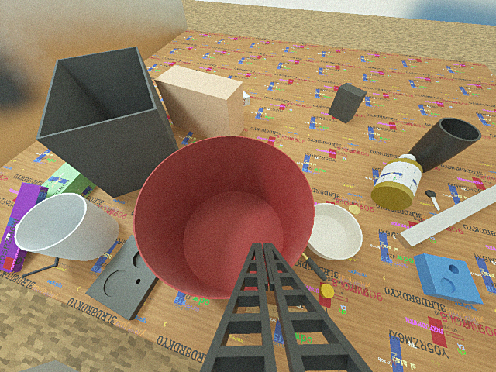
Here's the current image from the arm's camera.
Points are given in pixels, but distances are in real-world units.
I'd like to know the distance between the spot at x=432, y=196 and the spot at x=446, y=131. around 14.7 cm
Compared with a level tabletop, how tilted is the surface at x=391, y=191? around 90°
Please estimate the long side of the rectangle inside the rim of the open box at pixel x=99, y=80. around 26.3 cm
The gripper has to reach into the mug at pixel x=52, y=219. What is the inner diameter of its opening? around 8.8 cm
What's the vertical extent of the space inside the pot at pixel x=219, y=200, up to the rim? around 14.6 cm
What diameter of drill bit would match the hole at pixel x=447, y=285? around 2.0 cm
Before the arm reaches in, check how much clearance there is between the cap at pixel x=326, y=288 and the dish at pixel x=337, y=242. around 3.7 cm
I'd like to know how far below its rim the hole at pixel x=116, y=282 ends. around 0.4 cm
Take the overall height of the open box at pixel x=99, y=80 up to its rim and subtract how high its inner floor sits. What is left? around 16.5 cm
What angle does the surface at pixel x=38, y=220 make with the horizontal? around 90°
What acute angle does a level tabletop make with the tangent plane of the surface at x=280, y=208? around 82°
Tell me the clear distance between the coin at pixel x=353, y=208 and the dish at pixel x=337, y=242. around 3.6 cm
